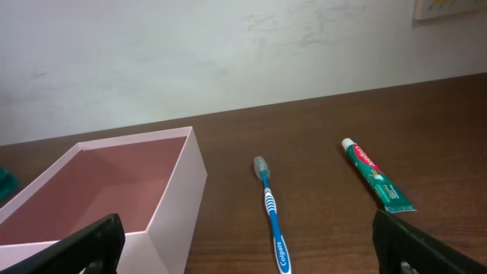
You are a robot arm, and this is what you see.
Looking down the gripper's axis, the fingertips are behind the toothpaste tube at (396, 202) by 0.154 m.
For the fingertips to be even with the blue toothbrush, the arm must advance 0.238 m.
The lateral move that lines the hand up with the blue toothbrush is 0.030 m right.
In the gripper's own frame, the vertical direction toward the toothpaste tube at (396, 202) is down.
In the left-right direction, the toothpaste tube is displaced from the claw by 0.178 m right.
